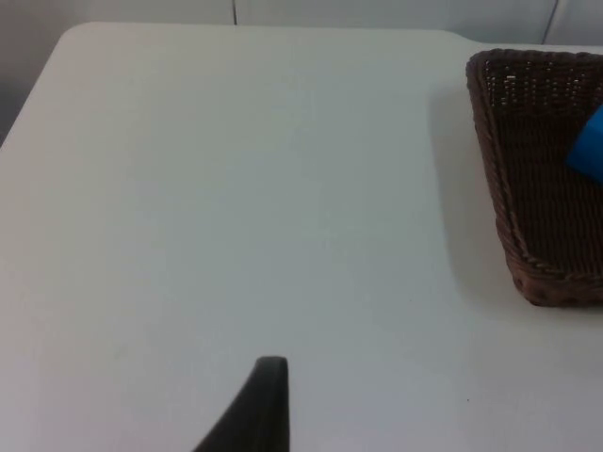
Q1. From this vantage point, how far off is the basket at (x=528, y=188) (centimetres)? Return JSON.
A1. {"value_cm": 54.3}

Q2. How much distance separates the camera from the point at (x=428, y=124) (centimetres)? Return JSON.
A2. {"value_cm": 61.9}

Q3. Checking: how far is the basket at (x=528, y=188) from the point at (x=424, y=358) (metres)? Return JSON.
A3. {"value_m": 0.208}

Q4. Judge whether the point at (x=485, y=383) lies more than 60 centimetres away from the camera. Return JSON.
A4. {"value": false}

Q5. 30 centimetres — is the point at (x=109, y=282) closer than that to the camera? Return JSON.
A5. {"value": false}

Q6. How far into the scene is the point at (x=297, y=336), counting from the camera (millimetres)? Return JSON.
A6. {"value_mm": 449}

